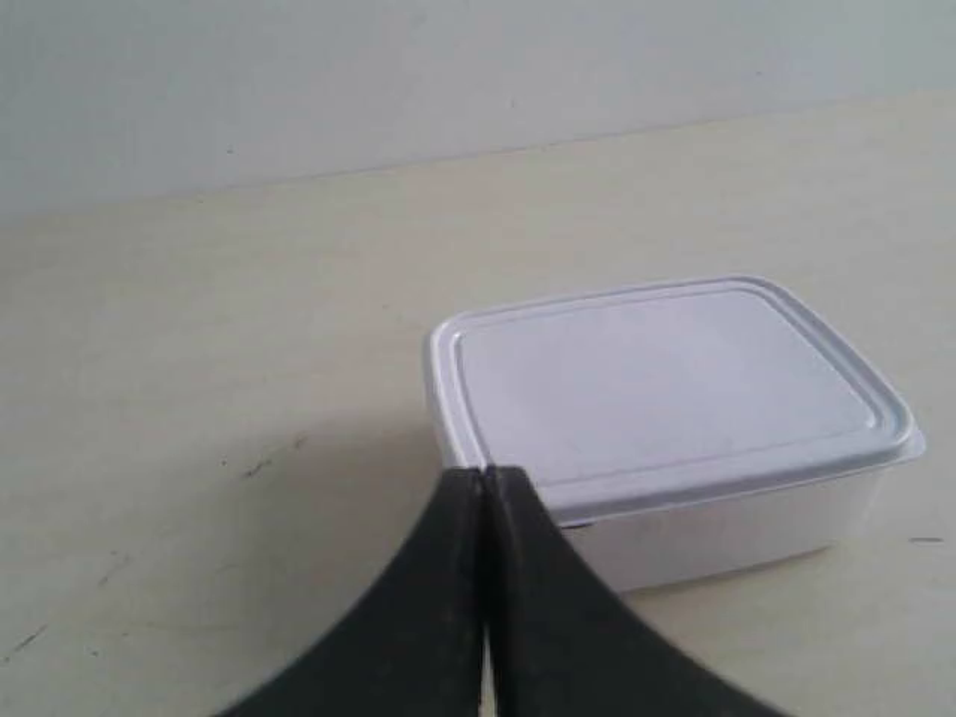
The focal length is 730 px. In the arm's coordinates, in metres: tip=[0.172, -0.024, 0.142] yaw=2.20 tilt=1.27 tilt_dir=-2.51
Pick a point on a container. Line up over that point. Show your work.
Container: pixel (695, 426)
Spot straight below the gripper: below the picture
Gap right in the picture: about 0.083 m
Gap up in the picture: about 0.130 m
Picture right, in the arm's axes = (cos(yaw), sin(yaw)) = (cos(2.20), sin(2.20)) = (-0.589, 0.808)
Picture up, in the arm's axes = (-sin(yaw), cos(yaw)) = (-0.808, -0.589)
Move = gap right * picture right + gap up * picture up = 0.083 * (-0.589, 0.808) + 0.130 * (-0.808, -0.589) = (-0.154, -0.010) m
New position = tip + move = (0.172, -0.024) + (-0.154, -0.010) = (0.018, -0.034) m
Distance to move = sqrt((-0.154)^2 + (-0.010)^2) = 0.154 m
Lined up before moving (within 0.02 m)? 0.154 >= 0.02, so no
